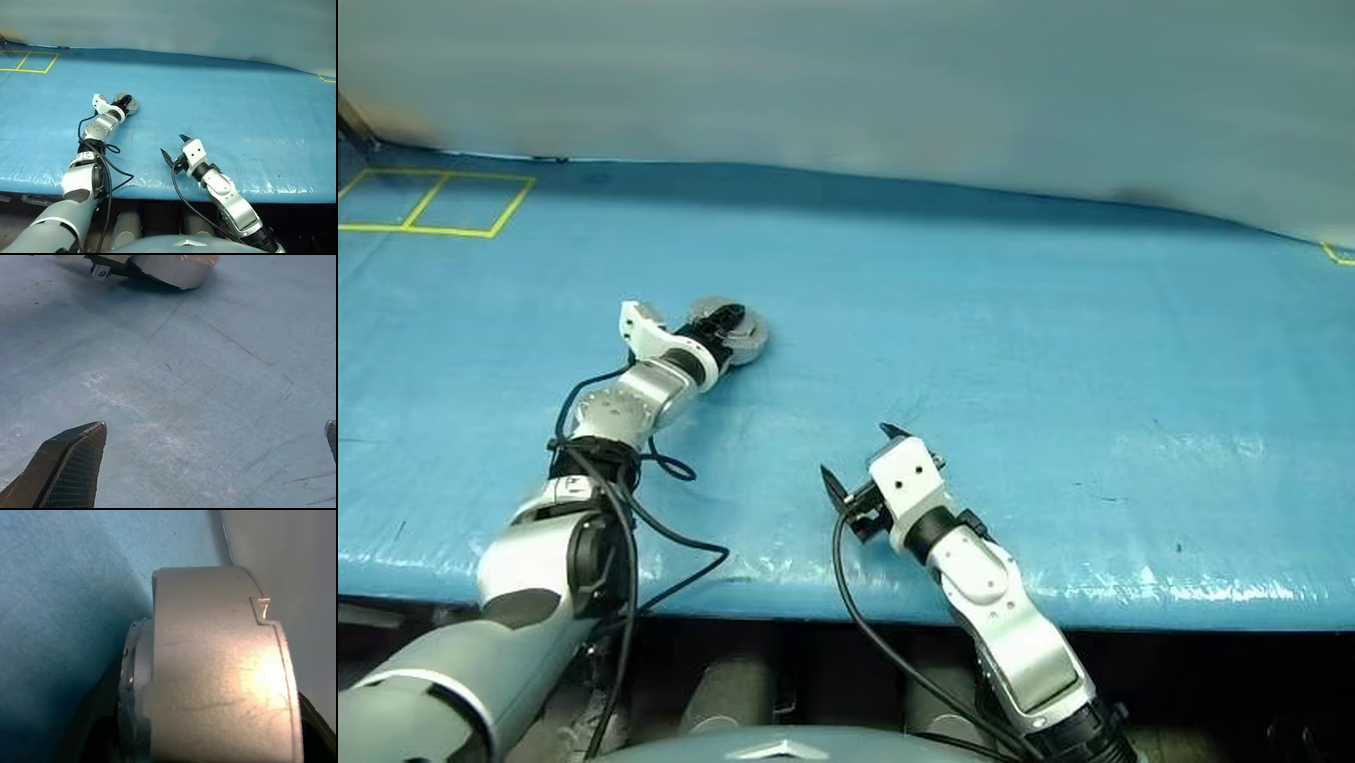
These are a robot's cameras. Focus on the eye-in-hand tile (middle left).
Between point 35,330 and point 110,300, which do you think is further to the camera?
point 110,300

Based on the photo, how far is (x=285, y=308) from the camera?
26.7 cm

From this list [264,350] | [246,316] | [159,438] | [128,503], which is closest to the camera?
[128,503]

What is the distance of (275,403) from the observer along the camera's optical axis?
185 millimetres

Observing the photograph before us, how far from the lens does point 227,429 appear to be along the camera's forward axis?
169 millimetres

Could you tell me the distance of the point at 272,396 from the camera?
189 mm

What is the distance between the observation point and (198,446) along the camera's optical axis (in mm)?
160

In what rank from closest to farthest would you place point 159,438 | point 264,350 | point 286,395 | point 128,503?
point 128,503 < point 159,438 < point 286,395 < point 264,350

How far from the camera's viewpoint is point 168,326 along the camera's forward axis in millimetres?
238

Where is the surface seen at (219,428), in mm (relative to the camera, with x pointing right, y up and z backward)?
(28, -25, -170)

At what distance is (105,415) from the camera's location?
17.3 cm

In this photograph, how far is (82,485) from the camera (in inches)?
3.24

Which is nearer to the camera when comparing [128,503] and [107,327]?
[128,503]

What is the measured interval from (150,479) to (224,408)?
0.06 meters

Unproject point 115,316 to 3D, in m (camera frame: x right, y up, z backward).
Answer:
(-0.038, 0.047, -0.244)

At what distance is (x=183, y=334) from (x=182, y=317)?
0.070 ft

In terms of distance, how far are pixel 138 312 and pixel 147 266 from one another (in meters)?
0.04

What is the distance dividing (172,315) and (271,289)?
0.10 metres

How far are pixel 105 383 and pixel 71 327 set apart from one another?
0.208 ft

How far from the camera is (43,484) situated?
6.7 cm

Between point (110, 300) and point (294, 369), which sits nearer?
point (294, 369)

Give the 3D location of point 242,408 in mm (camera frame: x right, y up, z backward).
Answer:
(43, -16, -181)

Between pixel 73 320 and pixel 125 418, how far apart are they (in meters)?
0.10
